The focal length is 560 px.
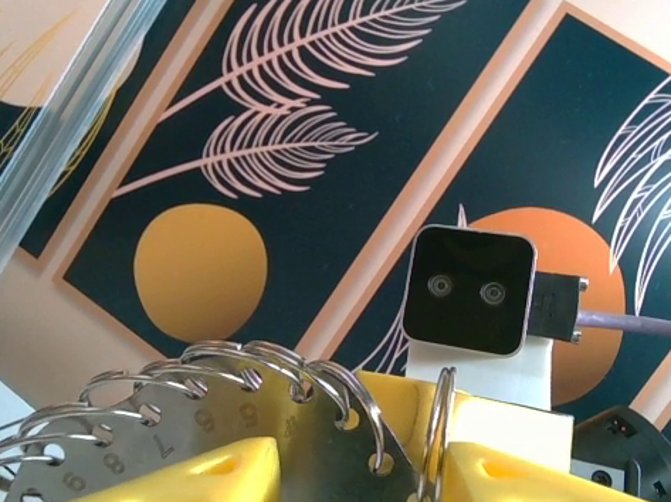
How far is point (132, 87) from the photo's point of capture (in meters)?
0.728

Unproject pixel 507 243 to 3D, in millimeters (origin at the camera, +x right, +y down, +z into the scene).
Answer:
(58, -3, 189)

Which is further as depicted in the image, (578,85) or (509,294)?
(578,85)

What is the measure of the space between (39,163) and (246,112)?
276mm

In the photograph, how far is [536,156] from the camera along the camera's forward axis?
634 mm

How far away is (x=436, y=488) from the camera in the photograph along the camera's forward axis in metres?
0.094

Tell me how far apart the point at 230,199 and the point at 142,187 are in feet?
0.392

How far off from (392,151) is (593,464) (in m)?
0.530

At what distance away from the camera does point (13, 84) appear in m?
0.651

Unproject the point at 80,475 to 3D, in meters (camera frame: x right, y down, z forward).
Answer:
(-0.051, 0.045, 0.111)

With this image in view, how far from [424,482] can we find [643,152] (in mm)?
629

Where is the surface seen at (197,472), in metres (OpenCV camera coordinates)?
(-0.019, 0.031, 0.077)

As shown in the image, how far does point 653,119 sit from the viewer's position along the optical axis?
610mm

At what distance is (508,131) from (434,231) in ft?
1.607

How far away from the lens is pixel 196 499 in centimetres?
7.1

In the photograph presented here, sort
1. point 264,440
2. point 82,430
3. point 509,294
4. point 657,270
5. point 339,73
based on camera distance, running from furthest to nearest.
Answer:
point 339,73
point 657,270
point 509,294
point 82,430
point 264,440

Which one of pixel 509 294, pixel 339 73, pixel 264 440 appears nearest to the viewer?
pixel 264 440

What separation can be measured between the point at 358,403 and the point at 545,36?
644 mm

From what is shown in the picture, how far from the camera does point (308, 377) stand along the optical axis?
99mm

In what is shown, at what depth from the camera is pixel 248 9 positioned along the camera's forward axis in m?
0.699

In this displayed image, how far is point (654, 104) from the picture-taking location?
1.999 ft

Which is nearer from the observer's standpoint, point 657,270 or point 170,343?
point 657,270

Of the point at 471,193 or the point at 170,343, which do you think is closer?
the point at 471,193
